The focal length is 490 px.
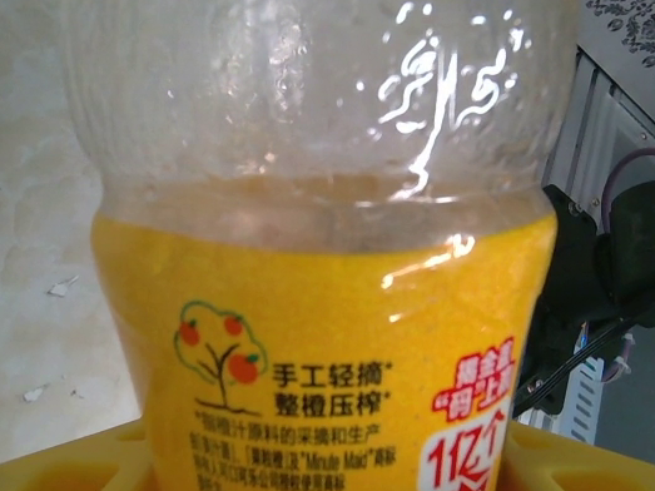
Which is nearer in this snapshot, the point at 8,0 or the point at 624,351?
the point at 8,0

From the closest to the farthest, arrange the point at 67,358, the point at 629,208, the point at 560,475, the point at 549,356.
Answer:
the point at 560,475 < the point at 67,358 < the point at 629,208 < the point at 549,356

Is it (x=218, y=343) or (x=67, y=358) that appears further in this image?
(x=67, y=358)

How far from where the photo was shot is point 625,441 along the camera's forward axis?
1.366ft

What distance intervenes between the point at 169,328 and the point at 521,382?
0.363 meters

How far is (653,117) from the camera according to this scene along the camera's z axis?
0.587m

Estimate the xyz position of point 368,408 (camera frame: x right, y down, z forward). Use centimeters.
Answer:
(0.4, 1.6, 4.7)

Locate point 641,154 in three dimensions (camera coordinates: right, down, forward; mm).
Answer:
(358, -103, 554)

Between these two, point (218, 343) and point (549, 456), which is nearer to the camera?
point (218, 343)

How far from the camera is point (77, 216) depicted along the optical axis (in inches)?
10.36

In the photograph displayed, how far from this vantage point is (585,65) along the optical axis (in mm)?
560

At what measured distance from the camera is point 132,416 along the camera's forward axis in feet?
0.812

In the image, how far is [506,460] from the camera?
72mm

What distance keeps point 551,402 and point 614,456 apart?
0.343 metres

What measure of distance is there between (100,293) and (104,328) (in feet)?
0.061

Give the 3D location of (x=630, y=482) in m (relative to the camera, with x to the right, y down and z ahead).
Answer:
(0.042, 0.033, 0.066)

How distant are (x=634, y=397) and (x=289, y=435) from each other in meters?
0.497

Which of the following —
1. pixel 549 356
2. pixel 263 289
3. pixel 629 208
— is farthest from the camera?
pixel 549 356

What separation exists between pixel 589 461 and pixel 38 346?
0.245m

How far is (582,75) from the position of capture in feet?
1.808

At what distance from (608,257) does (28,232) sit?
0.371m

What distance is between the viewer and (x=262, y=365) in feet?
0.156

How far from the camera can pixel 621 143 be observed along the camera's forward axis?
0.545m
